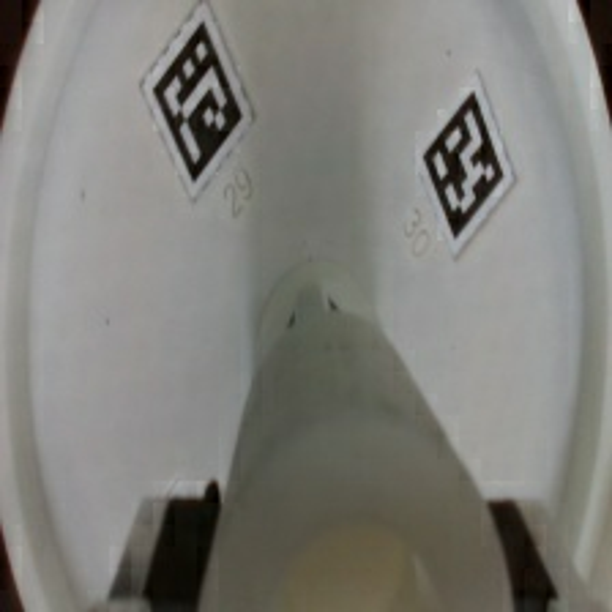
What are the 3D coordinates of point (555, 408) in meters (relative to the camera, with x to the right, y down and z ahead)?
(0.089, 0.022, 0.157)

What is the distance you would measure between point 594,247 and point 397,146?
6.9 centimetres

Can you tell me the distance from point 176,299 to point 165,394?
19 millimetres

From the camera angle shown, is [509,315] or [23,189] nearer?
[23,189]

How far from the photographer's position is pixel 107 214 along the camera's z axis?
13.8cm

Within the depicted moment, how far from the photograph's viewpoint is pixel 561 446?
157mm

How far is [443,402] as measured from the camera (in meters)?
0.15

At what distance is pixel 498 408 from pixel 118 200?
13.5cm

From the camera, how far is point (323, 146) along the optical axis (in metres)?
0.14

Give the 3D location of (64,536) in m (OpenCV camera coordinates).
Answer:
(-0.083, 0.045, 0.147)

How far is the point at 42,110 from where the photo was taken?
0.423 feet

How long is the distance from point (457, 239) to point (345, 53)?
0.05 metres

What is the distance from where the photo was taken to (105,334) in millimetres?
141

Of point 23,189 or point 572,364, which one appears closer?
point 23,189

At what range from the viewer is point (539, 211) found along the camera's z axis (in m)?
0.15

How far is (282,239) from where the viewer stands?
14.3 centimetres

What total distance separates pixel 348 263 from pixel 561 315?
7.7cm

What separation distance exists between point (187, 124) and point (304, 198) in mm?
40

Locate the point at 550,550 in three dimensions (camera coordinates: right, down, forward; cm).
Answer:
(4.5, 2.6, 8.0)

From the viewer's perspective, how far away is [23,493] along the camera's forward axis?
0.14 meters
